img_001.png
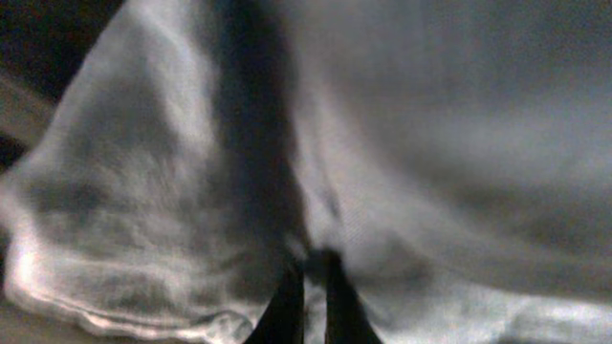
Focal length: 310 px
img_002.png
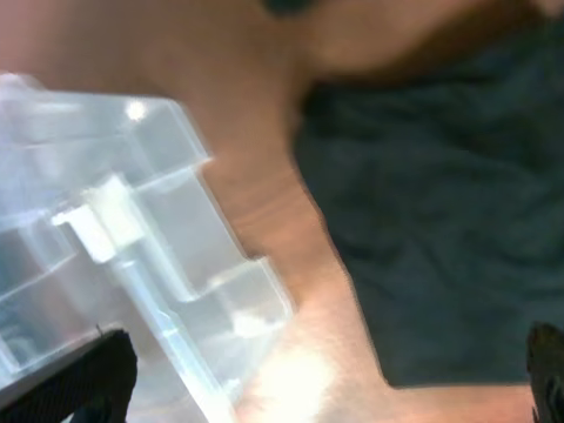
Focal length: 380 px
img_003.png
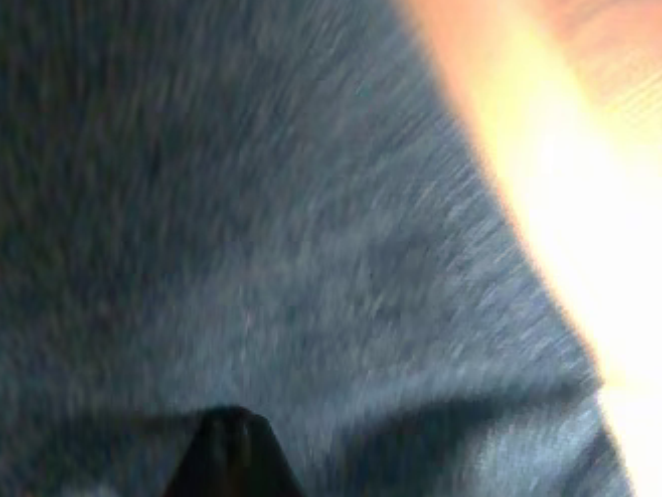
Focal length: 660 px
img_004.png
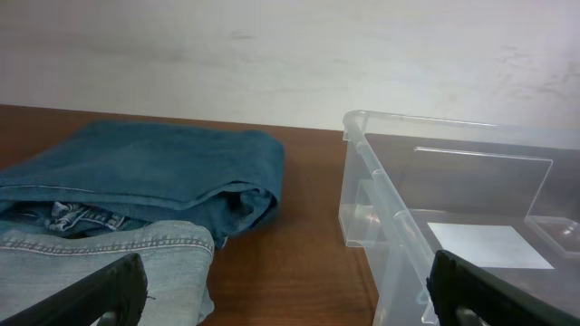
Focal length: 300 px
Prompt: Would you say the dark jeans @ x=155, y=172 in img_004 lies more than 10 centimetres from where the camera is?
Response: Yes

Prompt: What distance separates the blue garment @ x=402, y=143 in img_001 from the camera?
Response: About 9.3 centimetres

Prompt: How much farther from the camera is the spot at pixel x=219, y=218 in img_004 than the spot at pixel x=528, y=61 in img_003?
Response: 9.6 centimetres

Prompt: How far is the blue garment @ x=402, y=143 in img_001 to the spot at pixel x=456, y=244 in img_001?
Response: About 4.2 centimetres

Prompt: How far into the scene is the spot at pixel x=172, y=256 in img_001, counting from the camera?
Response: About 10.7 centimetres

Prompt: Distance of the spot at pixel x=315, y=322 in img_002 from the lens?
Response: About 35.3 centimetres

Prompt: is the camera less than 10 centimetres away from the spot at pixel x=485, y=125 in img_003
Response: No

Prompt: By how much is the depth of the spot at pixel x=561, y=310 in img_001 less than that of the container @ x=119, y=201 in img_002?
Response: 16.2 centimetres

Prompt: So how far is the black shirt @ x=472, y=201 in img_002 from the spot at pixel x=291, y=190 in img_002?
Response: About 14.1 centimetres

